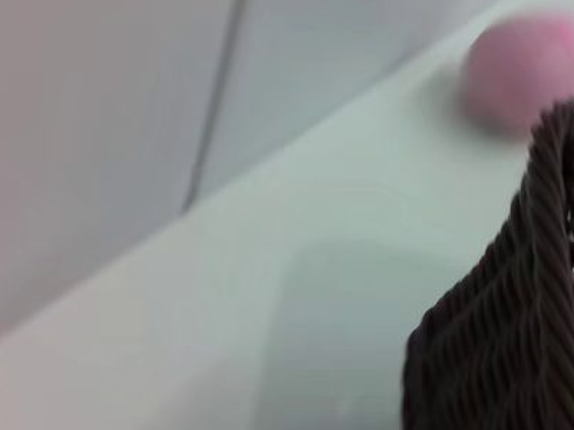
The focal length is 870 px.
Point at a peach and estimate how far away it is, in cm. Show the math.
Position in the image: (527, 65)
Edge pixels: (523, 13), (523, 139)
Size in pixels = 139 − 13 = 126 px
Real size ≈ 6.7 cm
Distance from the camera = focal length × real size / size in pixels = 870 × 6.7 / 126 = 46.3 cm
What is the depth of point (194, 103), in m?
0.326
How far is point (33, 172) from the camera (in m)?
0.274
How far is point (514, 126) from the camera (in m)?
0.468
